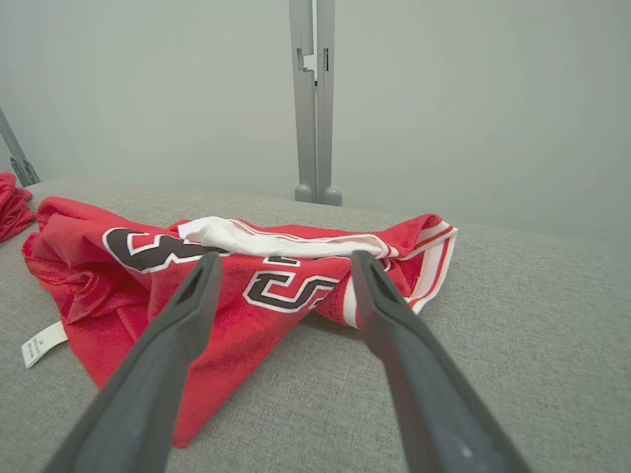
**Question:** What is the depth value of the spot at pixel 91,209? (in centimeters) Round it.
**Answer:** 27 centimeters.

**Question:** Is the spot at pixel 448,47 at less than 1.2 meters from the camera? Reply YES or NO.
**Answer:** YES.

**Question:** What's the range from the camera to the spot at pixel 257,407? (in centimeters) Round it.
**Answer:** 19 centimeters.

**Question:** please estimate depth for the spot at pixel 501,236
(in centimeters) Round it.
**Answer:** 35 centimeters.

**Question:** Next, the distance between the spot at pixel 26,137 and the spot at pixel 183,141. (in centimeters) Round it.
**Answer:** 62 centimeters.

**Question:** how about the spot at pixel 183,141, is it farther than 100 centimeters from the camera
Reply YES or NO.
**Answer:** NO.

